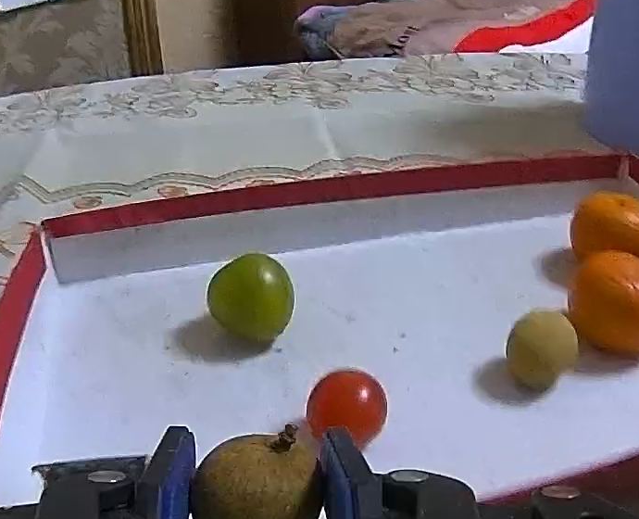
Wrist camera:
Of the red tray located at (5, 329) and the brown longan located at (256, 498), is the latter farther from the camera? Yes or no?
No

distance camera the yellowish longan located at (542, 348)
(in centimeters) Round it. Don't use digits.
Twenty-four centimetres

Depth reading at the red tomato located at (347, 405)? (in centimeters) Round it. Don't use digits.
Twenty-two centimetres

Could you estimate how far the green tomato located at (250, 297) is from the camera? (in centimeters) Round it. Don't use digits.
Twenty-six centimetres

